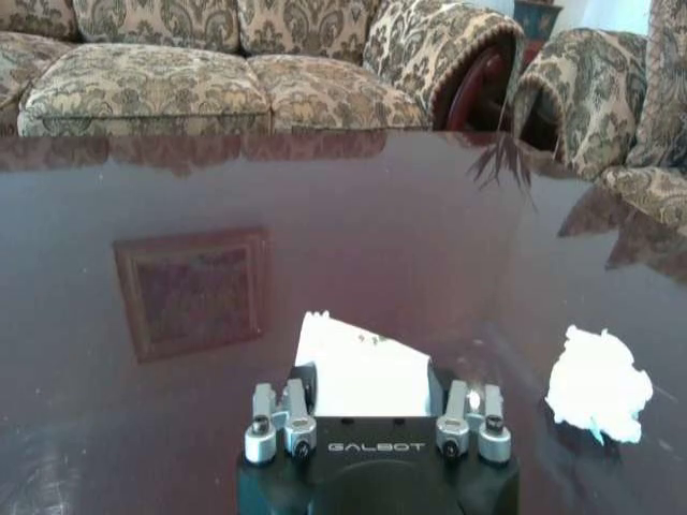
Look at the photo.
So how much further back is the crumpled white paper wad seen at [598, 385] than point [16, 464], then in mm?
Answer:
approximately 42 millimeters
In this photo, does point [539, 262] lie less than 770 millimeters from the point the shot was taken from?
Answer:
yes
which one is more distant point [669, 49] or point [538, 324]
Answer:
point [669, 49]
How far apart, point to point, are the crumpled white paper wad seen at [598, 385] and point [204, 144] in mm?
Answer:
approximately 570 millimeters
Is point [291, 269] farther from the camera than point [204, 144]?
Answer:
no
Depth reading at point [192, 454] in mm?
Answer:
approximately 228 millimeters
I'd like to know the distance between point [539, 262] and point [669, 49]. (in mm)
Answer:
approximately 879 millimeters
